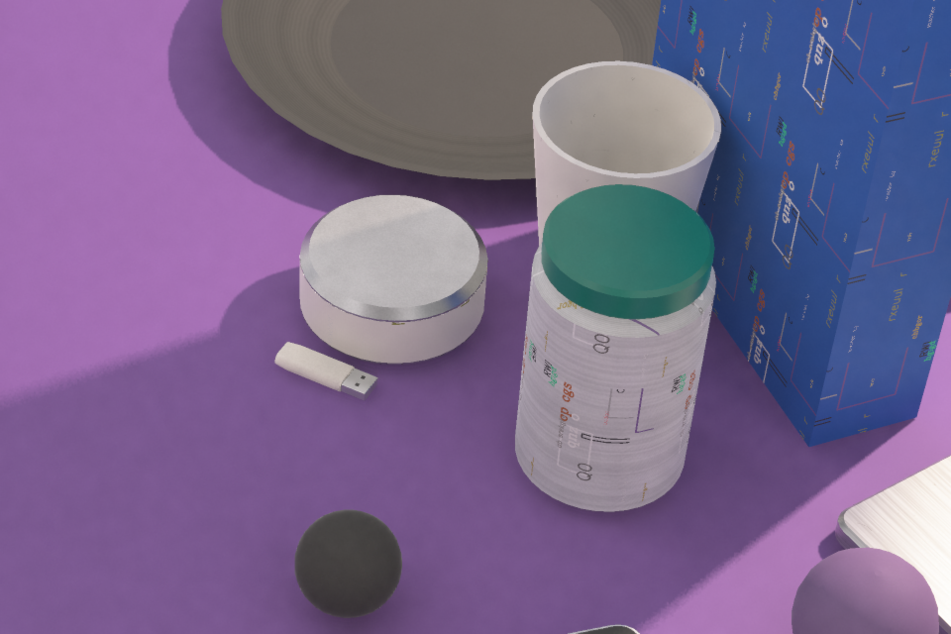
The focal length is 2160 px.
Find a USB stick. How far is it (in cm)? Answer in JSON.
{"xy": [326, 370], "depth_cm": 95.6}
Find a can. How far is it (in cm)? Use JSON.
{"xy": [392, 279], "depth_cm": 96.1}
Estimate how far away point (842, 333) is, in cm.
90.3
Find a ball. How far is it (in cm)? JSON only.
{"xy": [348, 564], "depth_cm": 83.7}
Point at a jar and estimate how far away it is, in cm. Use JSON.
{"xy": [614, 347], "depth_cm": 84.2}
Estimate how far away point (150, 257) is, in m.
1.016
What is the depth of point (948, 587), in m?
0.879
